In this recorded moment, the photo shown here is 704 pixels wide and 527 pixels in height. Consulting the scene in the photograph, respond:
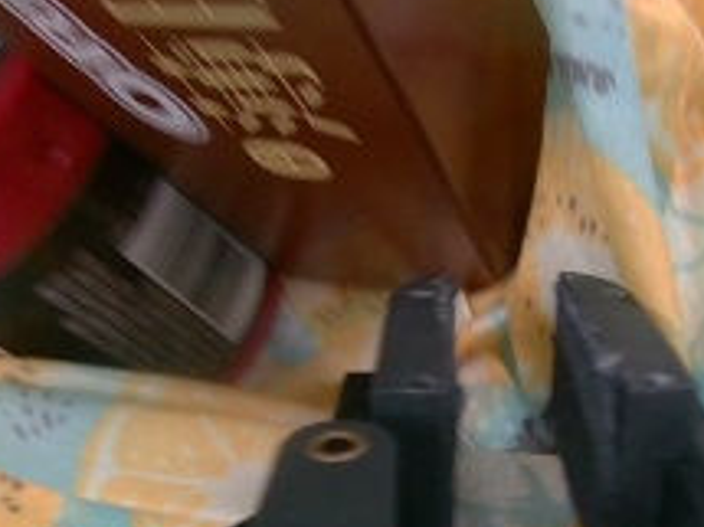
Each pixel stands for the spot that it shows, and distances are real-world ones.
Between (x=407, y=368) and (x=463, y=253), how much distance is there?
0.027 meters

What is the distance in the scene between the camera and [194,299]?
13.3 cm

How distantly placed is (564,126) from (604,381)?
1.39 inches

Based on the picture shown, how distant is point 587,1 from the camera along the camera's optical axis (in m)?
0.078

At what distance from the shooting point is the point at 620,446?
6.8 centimetres

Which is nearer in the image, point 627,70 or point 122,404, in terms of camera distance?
point 627,70

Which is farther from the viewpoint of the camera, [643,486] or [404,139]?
[404,139]

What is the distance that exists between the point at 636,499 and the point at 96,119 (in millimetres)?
91

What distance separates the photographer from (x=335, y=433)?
71 millimetres

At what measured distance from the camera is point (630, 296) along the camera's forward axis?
8.4 cm

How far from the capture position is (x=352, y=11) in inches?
2.80

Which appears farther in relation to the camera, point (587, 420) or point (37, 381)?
point (37, 381)

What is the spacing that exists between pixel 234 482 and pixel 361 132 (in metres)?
0.052

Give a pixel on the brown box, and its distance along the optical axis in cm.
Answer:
[312, 83], 8.4 cm

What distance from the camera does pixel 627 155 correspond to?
8.1 cm

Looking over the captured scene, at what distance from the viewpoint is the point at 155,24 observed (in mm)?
83

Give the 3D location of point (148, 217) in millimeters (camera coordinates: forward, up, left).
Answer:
(121, 7, 32)

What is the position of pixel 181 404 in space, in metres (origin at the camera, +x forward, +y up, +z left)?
(0.103, -0.020, 0.023)
